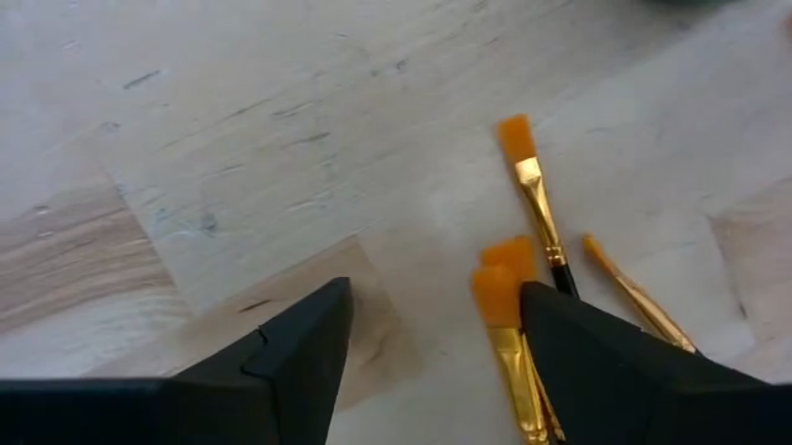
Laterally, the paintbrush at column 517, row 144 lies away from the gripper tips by 2.2 centimeters to the right.
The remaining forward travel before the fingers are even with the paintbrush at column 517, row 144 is 1.2 centimeters.
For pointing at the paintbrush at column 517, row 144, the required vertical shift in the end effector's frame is up.
